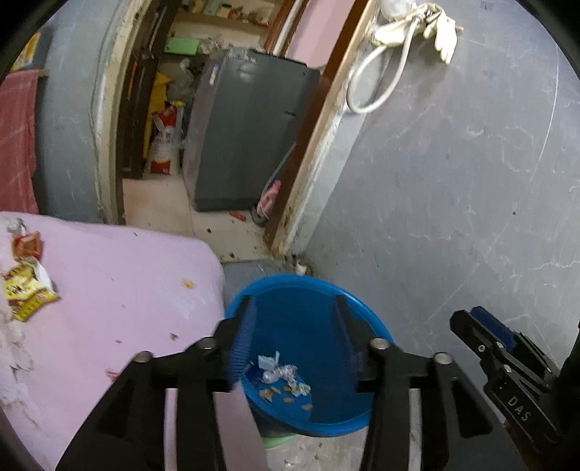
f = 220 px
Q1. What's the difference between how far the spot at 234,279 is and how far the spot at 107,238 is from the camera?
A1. around 25.6 inches

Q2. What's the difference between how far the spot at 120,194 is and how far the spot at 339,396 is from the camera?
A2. around 9.7 inches

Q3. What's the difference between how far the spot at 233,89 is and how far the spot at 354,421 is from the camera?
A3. around 22.4 inches

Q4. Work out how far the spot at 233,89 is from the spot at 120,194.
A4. around 24.7 inches

